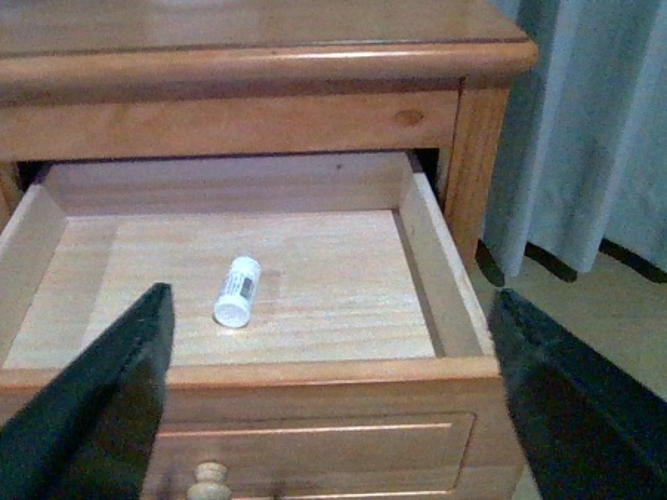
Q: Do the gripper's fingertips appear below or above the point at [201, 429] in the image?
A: above
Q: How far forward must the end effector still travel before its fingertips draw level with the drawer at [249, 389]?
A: about 13.1 cm
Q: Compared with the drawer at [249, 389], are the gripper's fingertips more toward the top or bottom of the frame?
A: top
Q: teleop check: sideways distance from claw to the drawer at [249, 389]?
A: left by 2.2 cm
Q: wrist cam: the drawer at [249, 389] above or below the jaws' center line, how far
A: down by 17.2 cm
